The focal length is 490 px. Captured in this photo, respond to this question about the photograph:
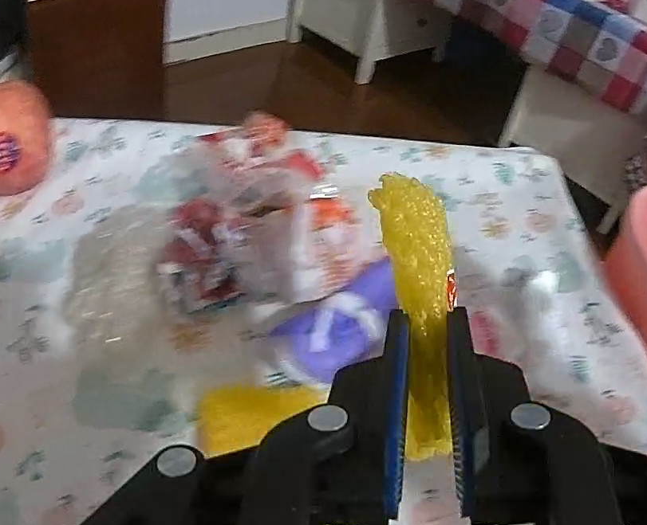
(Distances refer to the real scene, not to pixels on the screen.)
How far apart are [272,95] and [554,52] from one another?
0.81 meters

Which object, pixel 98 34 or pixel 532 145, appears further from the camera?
pixel 532 145

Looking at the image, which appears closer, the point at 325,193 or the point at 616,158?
the point at 325,193

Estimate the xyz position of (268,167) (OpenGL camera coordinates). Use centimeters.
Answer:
(-3.2, 5.3, -27.8)

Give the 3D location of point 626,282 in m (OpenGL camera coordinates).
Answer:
(0.220, -0.020, -0.312)

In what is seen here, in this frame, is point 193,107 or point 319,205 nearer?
point 319,205

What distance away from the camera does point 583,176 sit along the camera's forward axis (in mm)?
1131

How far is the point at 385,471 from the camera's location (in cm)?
7.5

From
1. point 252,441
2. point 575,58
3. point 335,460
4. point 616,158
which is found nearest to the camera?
point 335,460

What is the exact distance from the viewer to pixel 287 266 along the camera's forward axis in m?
0.26

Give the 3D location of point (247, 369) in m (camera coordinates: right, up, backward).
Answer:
(-0.042, -0.057, -0.257)

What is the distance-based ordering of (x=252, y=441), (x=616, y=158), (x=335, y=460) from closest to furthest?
(x=335, y=460), (x=252, y=441), (x=616, y=158)

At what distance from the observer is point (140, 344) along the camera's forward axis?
25.6 cm

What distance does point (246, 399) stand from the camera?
0.764ft

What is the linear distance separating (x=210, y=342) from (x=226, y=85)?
129.2 cm

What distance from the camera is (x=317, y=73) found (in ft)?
5.00

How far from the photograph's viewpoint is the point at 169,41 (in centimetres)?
138.4

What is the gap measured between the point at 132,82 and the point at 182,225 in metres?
0.38

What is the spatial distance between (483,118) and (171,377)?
146.1 centimetres

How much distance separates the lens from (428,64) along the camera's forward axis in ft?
5.57

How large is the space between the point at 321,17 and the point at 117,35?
118.4 centimetres

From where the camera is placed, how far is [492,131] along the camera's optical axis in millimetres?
1416

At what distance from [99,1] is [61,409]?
0.45 metres
